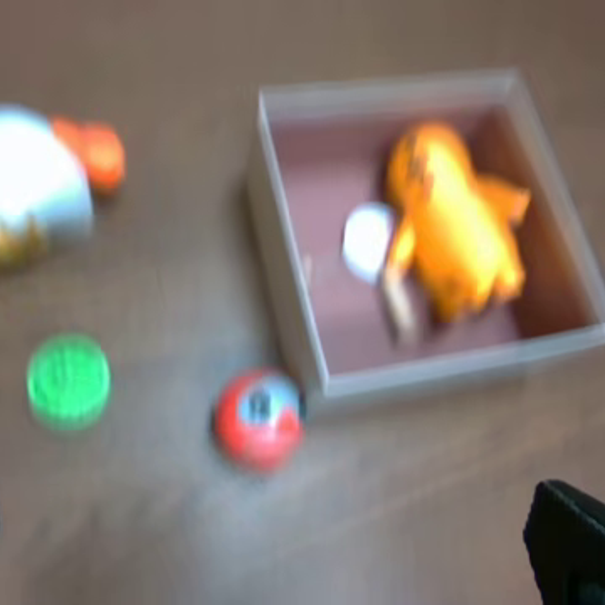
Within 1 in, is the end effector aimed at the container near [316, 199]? Nope
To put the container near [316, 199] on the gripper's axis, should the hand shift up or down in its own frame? It's down.
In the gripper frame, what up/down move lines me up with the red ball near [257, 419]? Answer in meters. Go 0.13 m down.
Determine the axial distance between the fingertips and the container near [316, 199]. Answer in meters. 0.36 m more.
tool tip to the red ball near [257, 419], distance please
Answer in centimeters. Estimated at 23 cm.
